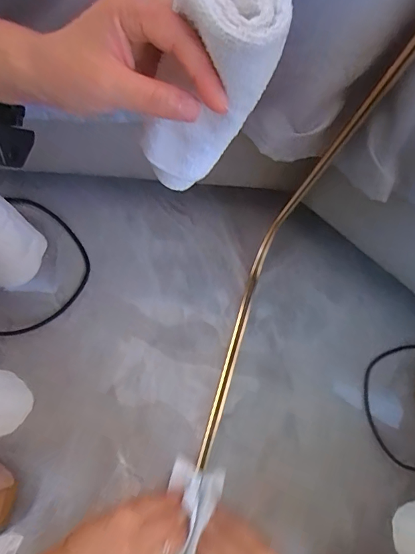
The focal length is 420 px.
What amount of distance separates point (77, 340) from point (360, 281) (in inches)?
15.35

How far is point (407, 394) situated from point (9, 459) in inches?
20.74

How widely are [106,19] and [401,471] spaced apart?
591mm

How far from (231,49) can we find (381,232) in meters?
0.360

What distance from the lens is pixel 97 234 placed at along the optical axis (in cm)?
56.9

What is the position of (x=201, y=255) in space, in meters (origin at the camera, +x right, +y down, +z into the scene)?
(-0.007, -0.029, 0.558)

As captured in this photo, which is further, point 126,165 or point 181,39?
point 126,165

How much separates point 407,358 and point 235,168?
0.380m

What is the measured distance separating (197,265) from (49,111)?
0.245 metres

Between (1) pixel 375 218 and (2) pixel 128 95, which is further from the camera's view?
(1) pixel 375 218

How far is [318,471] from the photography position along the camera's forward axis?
51.6 centimetres

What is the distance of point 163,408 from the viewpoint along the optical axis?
1.605 ft

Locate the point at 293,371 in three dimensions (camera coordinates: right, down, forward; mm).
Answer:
(113, 124, 547)

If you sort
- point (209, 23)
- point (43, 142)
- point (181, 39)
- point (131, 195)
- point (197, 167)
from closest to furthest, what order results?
point (209, 23), point (181, 39), point (197, 167), point (43, 142), point (131, 195)

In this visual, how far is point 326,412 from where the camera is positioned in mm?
544

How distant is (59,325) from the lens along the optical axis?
52.7 centimetres

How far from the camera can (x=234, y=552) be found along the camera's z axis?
1.246ft

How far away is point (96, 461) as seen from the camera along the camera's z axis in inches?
18.12

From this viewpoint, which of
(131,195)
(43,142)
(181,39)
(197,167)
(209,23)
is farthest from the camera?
(131,195)

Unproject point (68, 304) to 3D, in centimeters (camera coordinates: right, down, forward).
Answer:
(-17.7, 3.5, 54.2)

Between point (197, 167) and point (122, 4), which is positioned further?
point (197, 167)

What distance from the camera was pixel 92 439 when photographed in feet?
1.545

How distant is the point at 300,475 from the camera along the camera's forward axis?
0.506 metres
